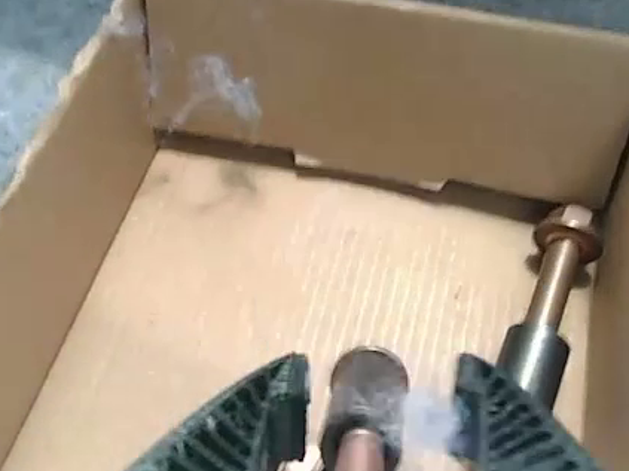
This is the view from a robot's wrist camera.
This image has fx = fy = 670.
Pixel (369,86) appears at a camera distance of 19.7 cm.
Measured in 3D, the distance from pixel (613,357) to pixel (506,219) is 6.0 cm.
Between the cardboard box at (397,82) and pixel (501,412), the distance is 11.6 cm.
